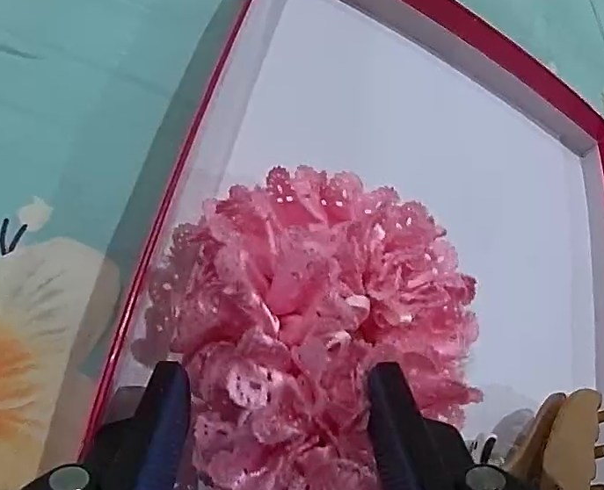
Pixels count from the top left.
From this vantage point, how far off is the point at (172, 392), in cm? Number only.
9.8
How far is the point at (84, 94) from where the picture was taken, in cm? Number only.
15.5
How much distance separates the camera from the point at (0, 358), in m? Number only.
0.117
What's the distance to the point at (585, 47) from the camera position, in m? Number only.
0.310
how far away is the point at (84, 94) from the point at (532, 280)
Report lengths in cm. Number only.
19.0
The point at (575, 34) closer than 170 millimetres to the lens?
No
